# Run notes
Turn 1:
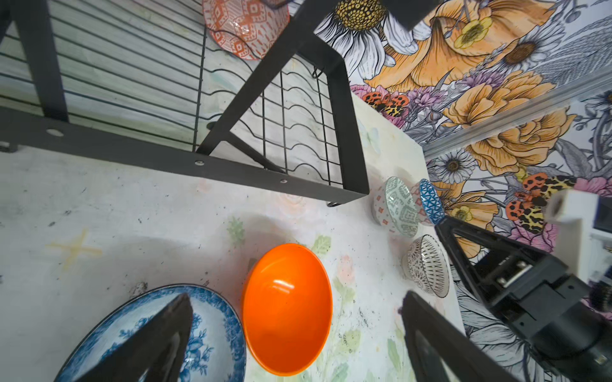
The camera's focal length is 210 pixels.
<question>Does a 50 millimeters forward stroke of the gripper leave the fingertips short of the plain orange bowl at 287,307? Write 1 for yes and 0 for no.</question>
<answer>1</answer>
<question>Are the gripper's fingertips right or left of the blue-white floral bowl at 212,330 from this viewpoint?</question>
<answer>right</answer>
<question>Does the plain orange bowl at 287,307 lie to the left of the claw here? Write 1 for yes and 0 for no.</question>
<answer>1</answer>
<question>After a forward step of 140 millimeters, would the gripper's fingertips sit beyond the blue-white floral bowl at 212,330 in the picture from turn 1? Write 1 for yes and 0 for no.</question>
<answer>1</answer>
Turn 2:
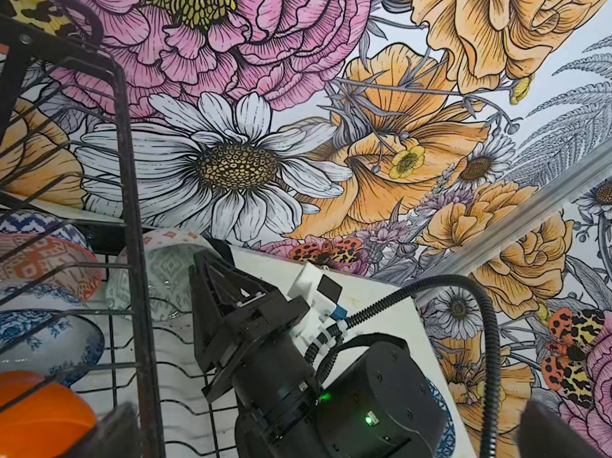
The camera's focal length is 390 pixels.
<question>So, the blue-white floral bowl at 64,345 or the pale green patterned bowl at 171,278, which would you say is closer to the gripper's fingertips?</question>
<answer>blue-white floral bowl</answer>
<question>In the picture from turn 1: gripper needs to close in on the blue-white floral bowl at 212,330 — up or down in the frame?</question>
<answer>down</answer>
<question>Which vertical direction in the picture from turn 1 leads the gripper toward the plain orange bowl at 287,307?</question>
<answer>down</answer>
